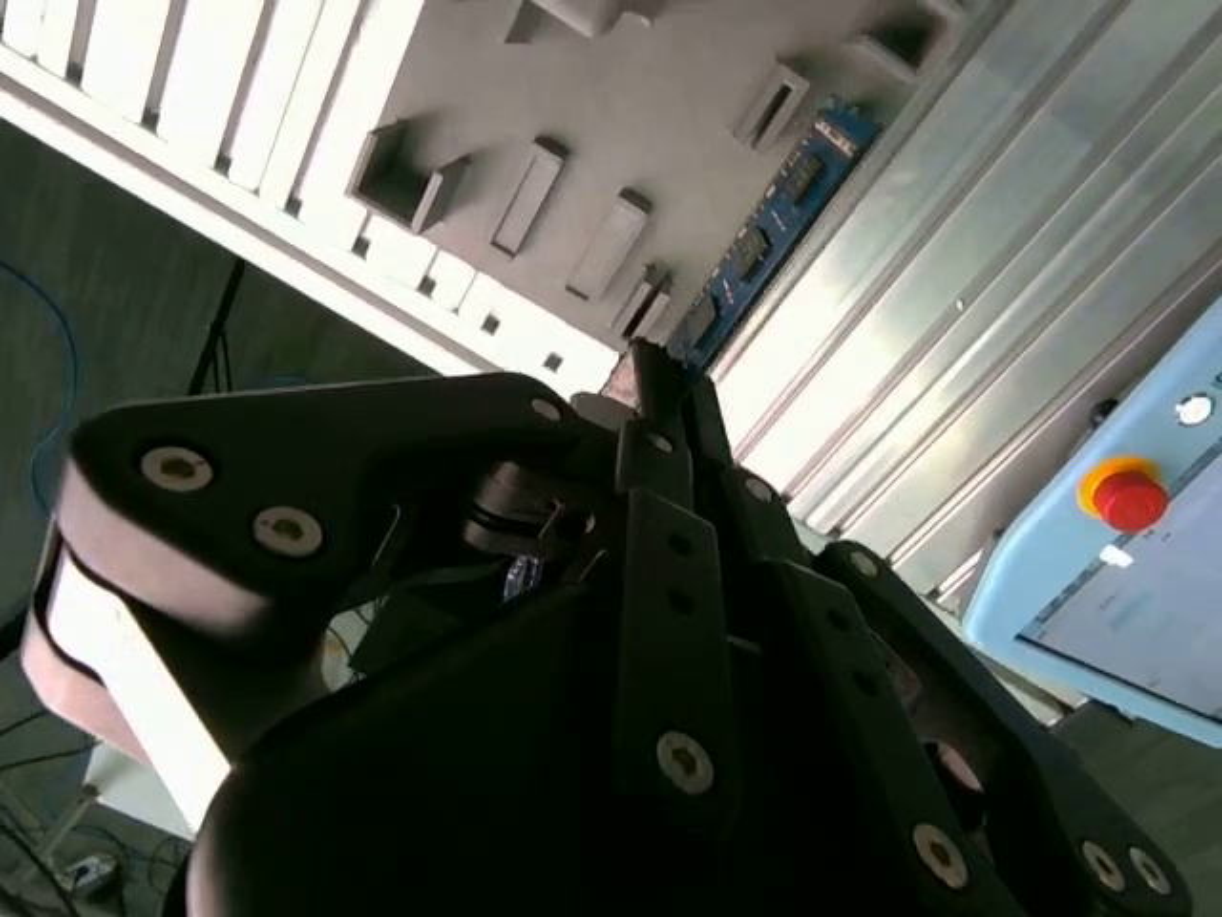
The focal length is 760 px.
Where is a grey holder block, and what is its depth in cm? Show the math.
Pixel: (774, 106)
Edges: (748, 145), (795, 73)
Apparent size = √((795 − 748)² + (145 − 73)²) = 86 px
True size ≈ 3.5 cm
Distance from the camera = focal length × true size ÷ apparent size = 760 × 3.5 ÷ 86 = 30.9 cm
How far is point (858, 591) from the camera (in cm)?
12.1
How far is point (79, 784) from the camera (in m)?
1.95
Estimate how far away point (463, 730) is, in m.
0.07
